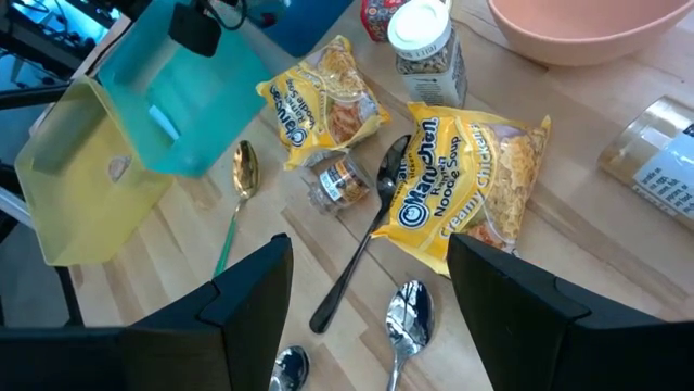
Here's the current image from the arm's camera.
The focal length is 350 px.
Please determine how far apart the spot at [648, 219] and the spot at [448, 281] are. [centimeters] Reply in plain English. About 15.0 centimeters, straight-line.
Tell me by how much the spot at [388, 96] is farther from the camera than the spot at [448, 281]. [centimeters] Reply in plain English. 7.5 centimeters farther.
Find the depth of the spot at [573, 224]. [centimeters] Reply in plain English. 27.0 centimeters.
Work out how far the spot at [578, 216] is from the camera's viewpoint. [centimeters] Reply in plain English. Roughly 27.0 centimeters from the viewpoint.
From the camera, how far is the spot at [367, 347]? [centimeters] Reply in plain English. 31.1 centimeters.
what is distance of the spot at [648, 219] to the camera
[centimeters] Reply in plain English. That's 25.1 centimeters.
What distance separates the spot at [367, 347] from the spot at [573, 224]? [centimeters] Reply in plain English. That's roughly 19.6 centimeters.
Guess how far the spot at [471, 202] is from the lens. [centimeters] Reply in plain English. Estimated at 25.6 centimeters.
